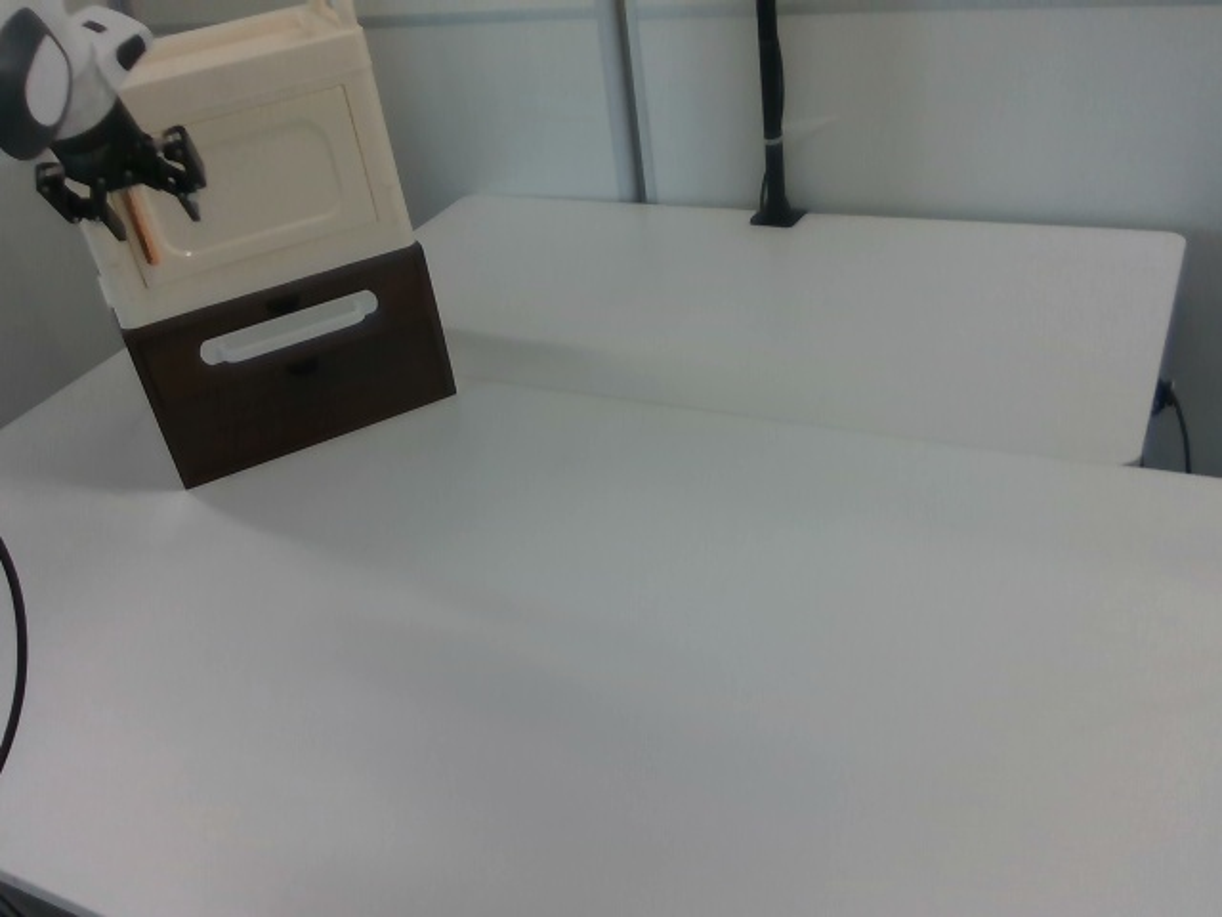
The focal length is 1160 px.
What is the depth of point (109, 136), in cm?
100.7
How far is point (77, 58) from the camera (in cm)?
93.8
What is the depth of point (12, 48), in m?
0.840
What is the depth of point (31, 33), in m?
0.856
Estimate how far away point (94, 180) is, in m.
1.060
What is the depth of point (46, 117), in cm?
86.9
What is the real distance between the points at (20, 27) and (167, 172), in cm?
25.2
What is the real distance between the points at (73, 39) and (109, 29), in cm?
5.7
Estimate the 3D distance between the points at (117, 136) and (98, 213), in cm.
11.8
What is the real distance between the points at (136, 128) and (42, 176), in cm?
10.2
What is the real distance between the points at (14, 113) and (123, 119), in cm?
18.2
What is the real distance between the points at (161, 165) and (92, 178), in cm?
6.3
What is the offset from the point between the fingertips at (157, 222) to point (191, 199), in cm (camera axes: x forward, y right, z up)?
-2.5, 4.3, 1.7
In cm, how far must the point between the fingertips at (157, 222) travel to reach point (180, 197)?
5.3
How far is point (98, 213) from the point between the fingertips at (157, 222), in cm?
6.2
